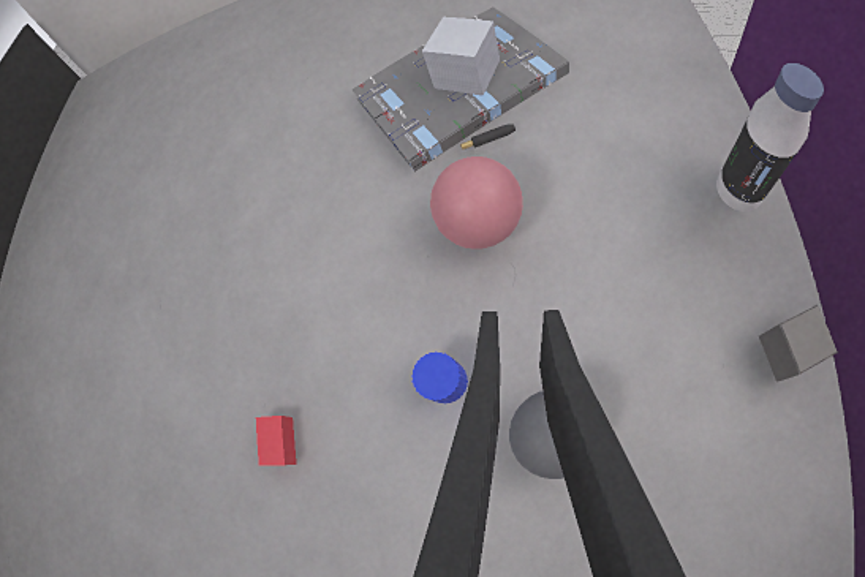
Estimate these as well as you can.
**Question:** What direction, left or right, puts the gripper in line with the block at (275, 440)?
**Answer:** left

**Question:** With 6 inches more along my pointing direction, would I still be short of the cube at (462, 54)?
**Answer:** yes

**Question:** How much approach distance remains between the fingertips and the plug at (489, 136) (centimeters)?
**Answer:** 28.0 centimeters

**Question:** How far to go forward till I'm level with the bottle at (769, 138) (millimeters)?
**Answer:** 152 millimeters

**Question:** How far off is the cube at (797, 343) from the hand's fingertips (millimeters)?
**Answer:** 234 millimeters

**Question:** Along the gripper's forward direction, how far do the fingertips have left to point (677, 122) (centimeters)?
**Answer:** 27.8 centimeters

